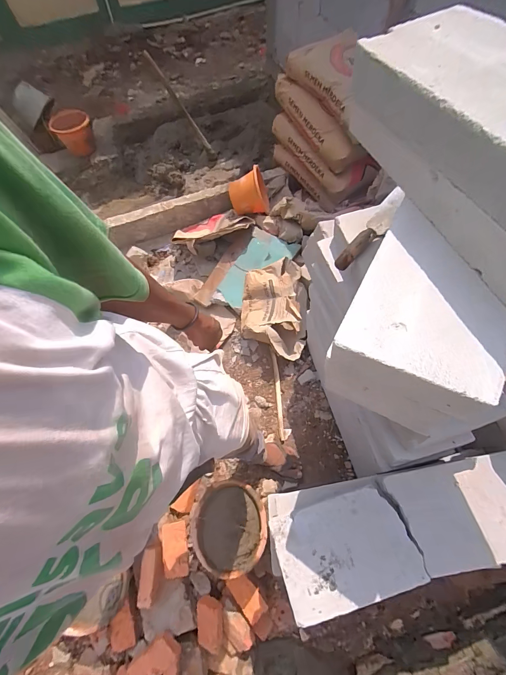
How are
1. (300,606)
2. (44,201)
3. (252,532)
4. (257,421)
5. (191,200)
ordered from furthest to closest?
1. (191,200)
2. (257,421)
3. (252,532)
4. (300,606)
5. (44,201)

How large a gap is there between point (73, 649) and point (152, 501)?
3.753ft

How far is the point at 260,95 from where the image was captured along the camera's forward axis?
2098 mm

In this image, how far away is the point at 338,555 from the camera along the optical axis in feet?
2.11

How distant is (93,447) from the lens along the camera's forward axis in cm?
16.0

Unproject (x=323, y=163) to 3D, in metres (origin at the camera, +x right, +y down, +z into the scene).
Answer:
(0.329, -0.816, 1.415)

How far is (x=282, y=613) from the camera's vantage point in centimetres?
103.1

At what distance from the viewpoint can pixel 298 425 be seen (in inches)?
46.85

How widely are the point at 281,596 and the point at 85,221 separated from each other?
51.54 inches

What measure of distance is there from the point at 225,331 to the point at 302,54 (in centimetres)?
117.8

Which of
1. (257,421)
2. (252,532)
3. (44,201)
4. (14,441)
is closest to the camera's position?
(14,441)

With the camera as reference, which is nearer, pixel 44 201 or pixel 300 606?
pixel 44 201

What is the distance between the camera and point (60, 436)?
142 millimetres

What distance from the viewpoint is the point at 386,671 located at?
0.90m

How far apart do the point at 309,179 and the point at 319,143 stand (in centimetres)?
18.8

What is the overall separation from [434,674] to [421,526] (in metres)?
0.65

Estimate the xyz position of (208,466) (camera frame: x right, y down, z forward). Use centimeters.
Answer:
(-7.3, 20.9, 48.9)

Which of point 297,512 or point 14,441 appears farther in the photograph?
point 297,512

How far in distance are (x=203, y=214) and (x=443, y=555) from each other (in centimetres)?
162.6

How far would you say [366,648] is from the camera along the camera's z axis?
0.96 metres

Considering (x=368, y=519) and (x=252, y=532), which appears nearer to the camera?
(x=368, y=519)

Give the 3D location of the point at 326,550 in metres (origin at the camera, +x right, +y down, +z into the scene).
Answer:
(0.158, 0.458, 0.649)

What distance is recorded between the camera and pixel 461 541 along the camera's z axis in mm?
615
